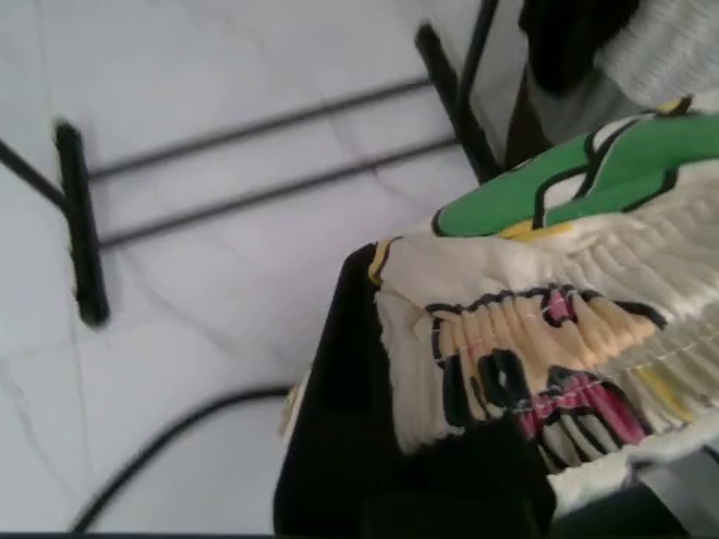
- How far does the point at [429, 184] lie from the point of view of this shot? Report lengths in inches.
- 35.1 inches
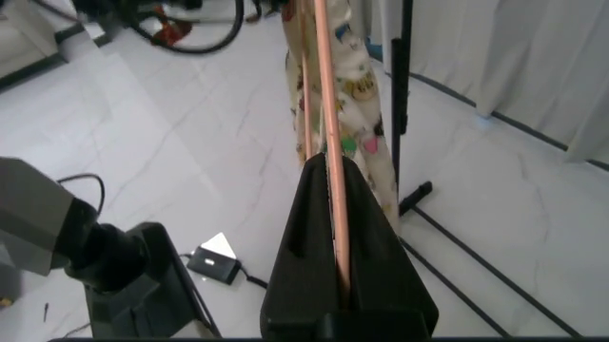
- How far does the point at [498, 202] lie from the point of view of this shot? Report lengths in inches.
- 46.2 inches
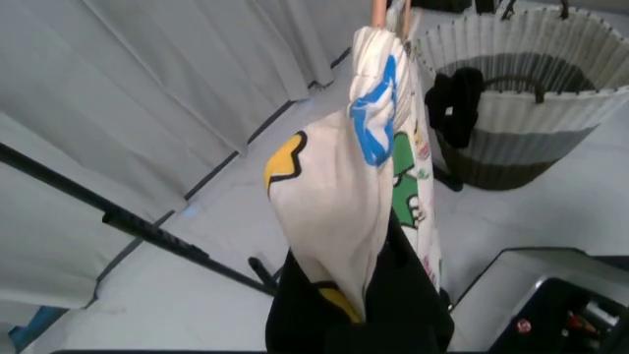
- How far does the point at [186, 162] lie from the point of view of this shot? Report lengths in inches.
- 57.3 inches
